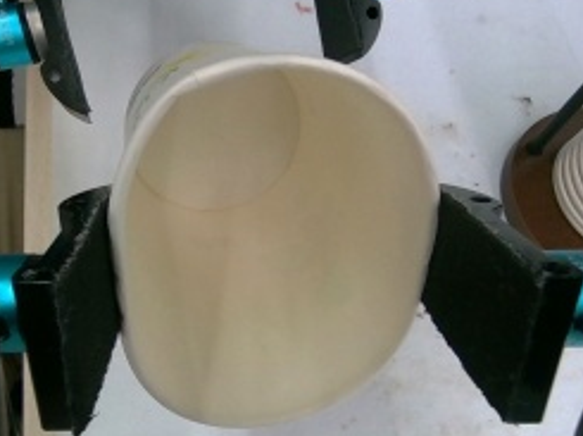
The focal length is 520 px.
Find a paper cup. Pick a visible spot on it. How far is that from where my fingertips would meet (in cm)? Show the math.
Where the fingertips would meet: pixel (272, 289), depth ≈ 11.2 cm
Paper cup: pixel (272, 196), depth ≈ 16.0 cm
Ahead = object depth − fingertip depth = 16.0 − 11.2 = 4.8 cm
Right of the fingertips ≈ 0.4 cm
Down from the fingertips ≈ -2.5 cm
Straight-line distance = √(ahead² + right² + down²) = √(4.8² + 0.4² + (-2.5)²) = 5.4 cm
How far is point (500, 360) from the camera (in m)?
0.086
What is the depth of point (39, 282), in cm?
7.3
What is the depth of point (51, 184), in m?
0.258
